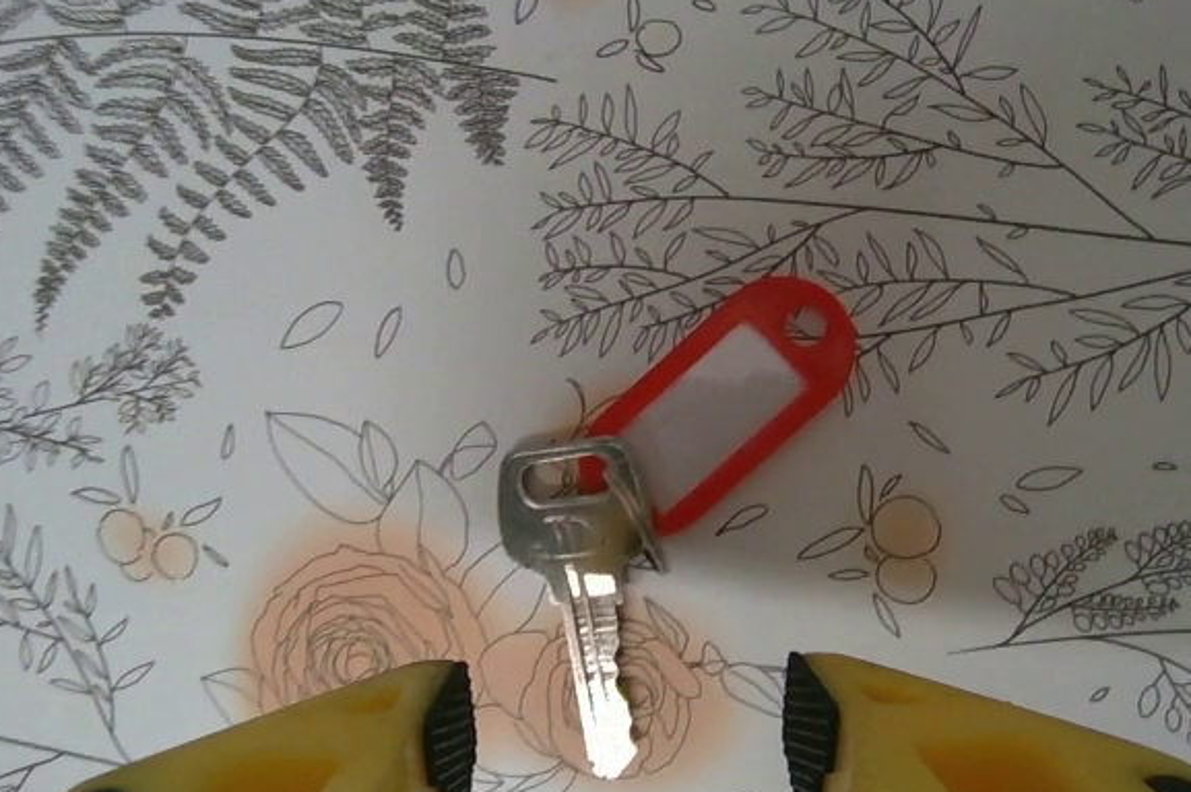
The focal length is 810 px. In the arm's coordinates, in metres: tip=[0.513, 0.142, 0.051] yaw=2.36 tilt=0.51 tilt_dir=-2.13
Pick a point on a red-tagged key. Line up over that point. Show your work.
Red-tagged key: at (572, 553)
Going straight down, the gripper lands at: (652, 625)
Error right in the picture ≈ -0.012 m
Error up in the picture ≈ 0.011 m
Picture right, in the arm's axes = (cos(yaw), sin(yaw)) = (cos(2.36), sin(2.36)) = (-0.710, 0.704)
Picture up, in the arm's axes = (-sin(yaw), cos(yaw)) = (-0.704, -0.710)
Move = error right × picture right + error up × picture up = -0.012 × (-0.710, 0.704) + 0.011 × (-0.704, -0.710) = (0.001, -0.016) m
Goal = tip + move = (0.513, 0.142) + (0.001, -0.016) = (0.514, 0.126) m
Distance to move = √(0.001² + (-0.016)²) = 0.016 m
Already lined up (within 0.02 m)? 0.016 < 0.02, so yes
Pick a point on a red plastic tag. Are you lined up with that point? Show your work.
Red plastic tag: at (731, 399)
Going straight down, the gripper lands at: (652, 625)
Error right in the picture ≈ 0.014 m
Error up in the picture ≈ 0.035 m
Picture right, in the arm's axes = (cos(yaw), sin(yaw)) = (cos(2.36), sin(2.36)) = (-0.710, 0.704)
Picture up, in the arm's axes = (-sin(yaw), cos(yaw)) = (-0.704, -0.710)
Move = error right × picture right + error up × picture up = 0.014 × (-0.710, 0.704) + 0.035 × (-0.704, -0.710) = (-0.035, -0.015) m
Goal = tip + move = (0.513, 0.142) + (-0.035, -0.015) = (0.478, 0.127) m
Distance to move = √((-0.035)² + (-0.015)²) = 0.038 m
Lined up (within 0.02 m)? 0.038 ≥ 0.02, so no
